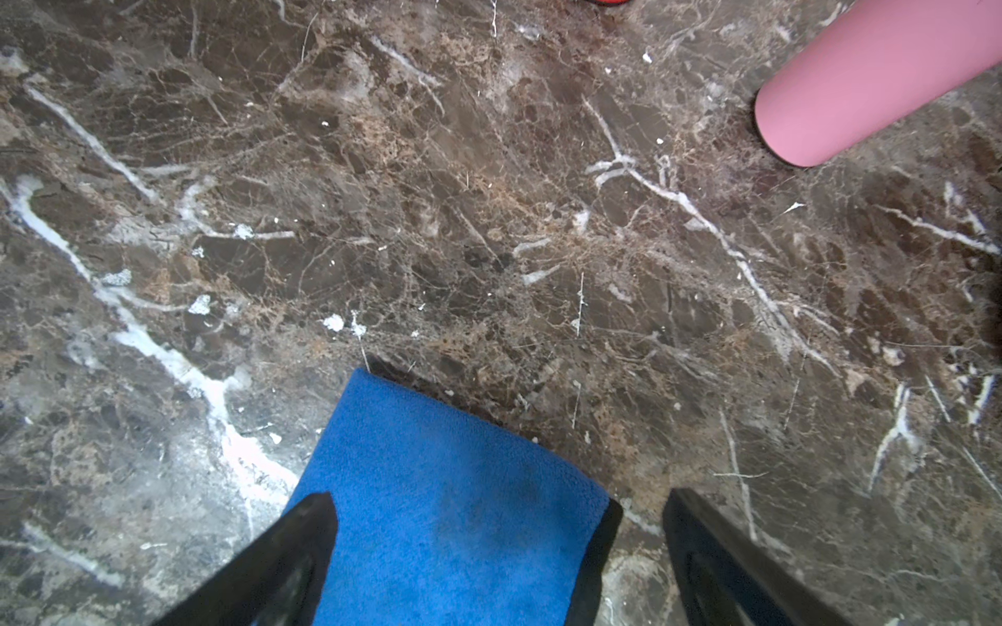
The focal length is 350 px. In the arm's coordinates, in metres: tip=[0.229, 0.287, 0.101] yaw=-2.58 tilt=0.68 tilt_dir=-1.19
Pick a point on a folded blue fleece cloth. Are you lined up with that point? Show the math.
Folded blue fleece cloth: pixel (450, 504)
Spot straight below the gripper: (479, 458)
Offset right in the image ≈ -0.013 m
Offset up in the image ≈ -0.018 m
Image right, in the arm's axes = (cos(yaw), sin(yaw)) = (cos(-2.58), sin(-2.58)) = (-0.846, -0.533)
Image up, in the arm's axes = (-sin(yaw), cos(yaw)) = (0.533, -0.846)
Move = offset right × image right + offset up × image up = -0.013 × (-0.846, -0.533) + (-0.018) × (0.533, -0.846) = (0.001, 0.022) m
Target = tip + move = (0.229, 0.287) + (0.001, 0.022) = (0.230, 0.309) m
Length of the move = √(0.001² + 0.022²) = 0.022 m
Lined up (within 0.02 m)? 0.022 ≥ 0.02, so no
